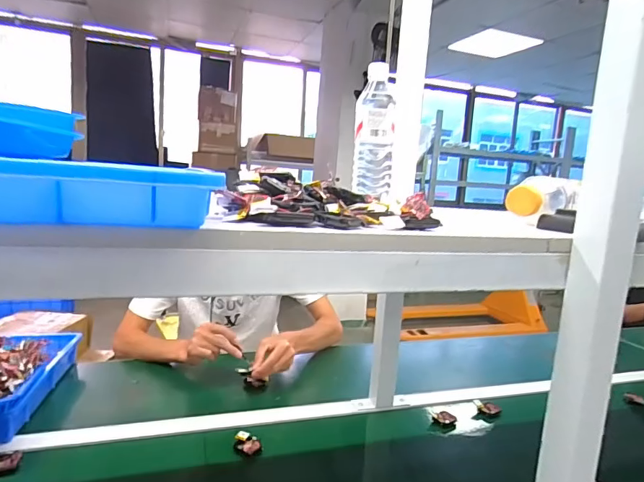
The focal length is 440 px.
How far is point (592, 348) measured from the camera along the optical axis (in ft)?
1.46

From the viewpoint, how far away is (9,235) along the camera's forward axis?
296 millimetres

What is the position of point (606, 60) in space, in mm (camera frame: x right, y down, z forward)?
(276, -174, 425)

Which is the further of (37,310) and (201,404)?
(37,310)

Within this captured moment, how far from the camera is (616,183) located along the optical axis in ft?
1.35

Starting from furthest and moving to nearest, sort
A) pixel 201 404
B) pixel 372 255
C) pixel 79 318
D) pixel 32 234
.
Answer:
pixel 79 318
pixel 201 404
pixel 372 255
pixel 32 234

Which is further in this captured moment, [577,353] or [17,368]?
[17,368]

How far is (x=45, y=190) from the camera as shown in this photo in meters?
0.29

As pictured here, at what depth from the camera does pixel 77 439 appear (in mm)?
715

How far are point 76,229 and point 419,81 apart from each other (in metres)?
0.67

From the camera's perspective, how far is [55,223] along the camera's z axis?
0.30 m

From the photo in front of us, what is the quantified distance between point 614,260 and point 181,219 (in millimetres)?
401

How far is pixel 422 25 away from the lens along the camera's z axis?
0.77 meters

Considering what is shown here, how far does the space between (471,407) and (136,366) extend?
756 mm

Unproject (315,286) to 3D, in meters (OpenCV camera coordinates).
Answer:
(-0.006, 0.041, 0.390)

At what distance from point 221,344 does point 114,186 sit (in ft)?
2.20

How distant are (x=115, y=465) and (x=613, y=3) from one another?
2.930 feet

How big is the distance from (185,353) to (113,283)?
0.67 m

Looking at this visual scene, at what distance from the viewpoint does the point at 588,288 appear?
44.1 cm

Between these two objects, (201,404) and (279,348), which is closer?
(279,348)

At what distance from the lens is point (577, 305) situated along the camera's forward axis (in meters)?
0.45

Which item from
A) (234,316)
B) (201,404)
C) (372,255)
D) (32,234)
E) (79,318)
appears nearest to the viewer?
(32,234)

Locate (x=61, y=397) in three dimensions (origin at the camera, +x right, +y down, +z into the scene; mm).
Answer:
(-527, 318, 889)
